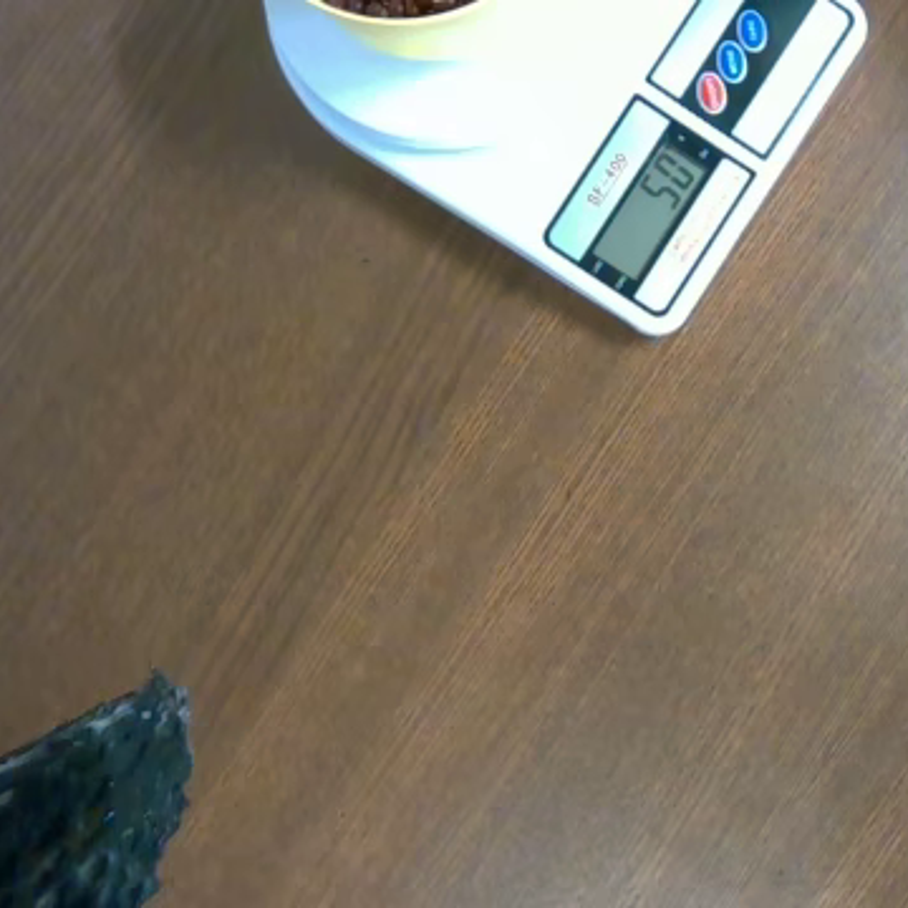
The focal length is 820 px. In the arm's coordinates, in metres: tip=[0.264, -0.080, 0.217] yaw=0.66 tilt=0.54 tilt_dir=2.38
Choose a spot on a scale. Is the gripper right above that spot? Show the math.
Scale: pixel (604, 139)
Going straight down, the gripper lands at: (627, 585)
Offset right in the picture ≈ -0.009 m
Offset up in the picture ≈ 0.170 m
Picture right, in the arm's axes = (cos(yaw), sin(yaw)) = (cos(0.66), sin(0.66)) = (0.790, 0.613)
Picture up, in the arm's axes = (-sin(yaw), cos(yaw)) = (-0.613, 0.790)
Move = offset right * picture right + offset up * picture up = -0.009 * (0.790, 0.613) + 0.170 * (-0.613, 0.790) = (-0.111, 0.129) m
New position = tip + move = (0.264, -0.080) + (-0.111, 0.129) = (0.153, 0.049) m
Distance to move = sqrt((-0.111)^2 + 0.129^2) = 0.170 m
Lined up (within 0.02 m)? 0.170 >= 0.02, so no
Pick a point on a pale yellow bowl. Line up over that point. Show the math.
Pale yellow bowl: pixel (452, 41)
Going straight down, the gripper lands at: (627, 585)
Offset right in the picture ≈ -0.055 m
Offset up in the picture ≈ 0.181 m
Picture right, in the arm's axes = (cos(yaw), sin(yaw)) = (cos(0.66), sin(0.66)) = (0.790, 0.613)
Picture up, in the arm's axes = (-sin(yaw), cos(yaw)) = (-0.613, 0.790)
Move = offset right * picture right + offset up * picture up = -0.055 * (0.790, 0.613) + 0.181 * (-0.613, 0.790) = (-0.154, 0.109) m
New position = tip + move = (0.264, -0.080) + (-0.154, 0.109) = (0.110, 0.029) m
Distance to move = sqrt((-0.154)^2 + 0.109^2) = 0.189 m
Lined up to begin with (within 0.02 m)? 0.189 >= 0.02, so no
